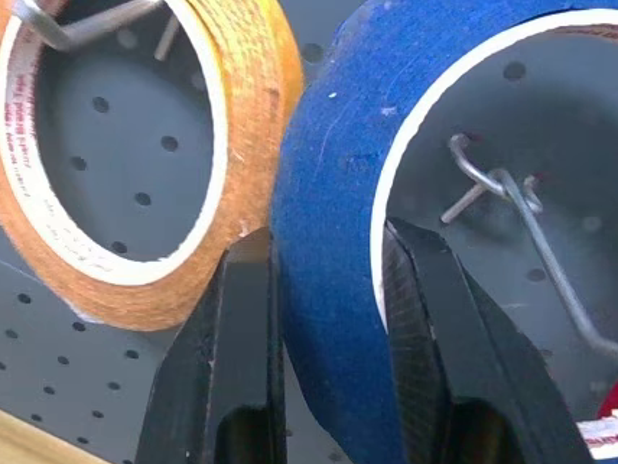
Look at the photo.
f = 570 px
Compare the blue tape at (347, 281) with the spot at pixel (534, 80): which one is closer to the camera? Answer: the blue tape at (347, 281)
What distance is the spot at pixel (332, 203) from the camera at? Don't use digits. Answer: nine centimetres
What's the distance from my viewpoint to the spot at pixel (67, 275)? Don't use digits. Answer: seventeen centimetres
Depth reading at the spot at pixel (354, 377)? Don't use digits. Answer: nine centimetres
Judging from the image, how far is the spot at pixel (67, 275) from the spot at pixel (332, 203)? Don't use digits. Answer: eleven centimetres
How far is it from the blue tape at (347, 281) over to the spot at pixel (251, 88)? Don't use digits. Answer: six centimetres
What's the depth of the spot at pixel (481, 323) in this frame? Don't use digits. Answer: seven centimetres
